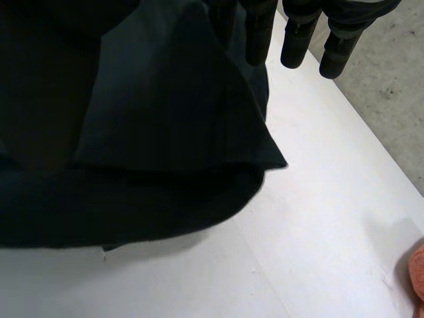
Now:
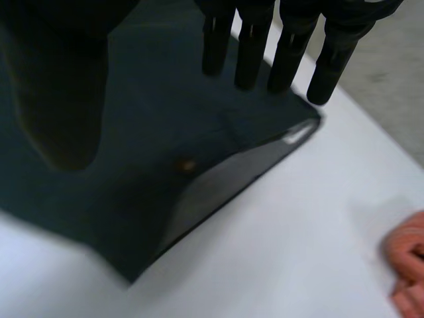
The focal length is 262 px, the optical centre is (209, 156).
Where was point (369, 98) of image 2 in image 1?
[375, 115]
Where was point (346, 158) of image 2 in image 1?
[358, 170]
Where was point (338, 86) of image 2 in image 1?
[346, 99]
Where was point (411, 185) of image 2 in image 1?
[414, 208]
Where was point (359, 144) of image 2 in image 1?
[367, 159]
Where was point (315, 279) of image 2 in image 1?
[338, 303]
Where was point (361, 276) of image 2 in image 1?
[382, 303]
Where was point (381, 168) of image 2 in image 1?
[388, 187]
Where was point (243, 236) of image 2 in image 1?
[264, 243]
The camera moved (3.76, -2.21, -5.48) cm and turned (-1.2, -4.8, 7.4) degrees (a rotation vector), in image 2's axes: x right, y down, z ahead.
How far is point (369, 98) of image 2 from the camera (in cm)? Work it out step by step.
Same point in image 1: (375, 115)
Lens distortion: small
Without the rotation = (375, 115) rotated by (1.2, 4.8, -7.4) degrees = (401, 83)
Shift in x = 401 - 369 = 32 px
Pixels from centre = 401 - 209 = 192 px
Depth = (focal length × move right - pixels from centre × move ahead) / shift = (262 × 3.76 - 192 × (-5.48)) / 32 = (985.12 - (-1052.16)) / 32 = 2037.28 / 32 = 63.7 cm
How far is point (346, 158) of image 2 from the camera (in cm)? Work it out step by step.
Same point in image 1: (358, 170)
Lens distortion: small
Without the rotation = (358, 170) rotated by (1.2, 4.8, -7.4) degrees = (389, 143)
Shift in x = 389 - 346 = 43 px
Pixels from centre = 389 - 209 = 180 px
Depth = (focal length × move right - pixels from centre × move ahead) / shift = (262 × 3.76 - 180 × (-5.48)) / 43 = (985.12 - (-986.4)) / 43 = 1971.52 / 43 = 45.8 cm
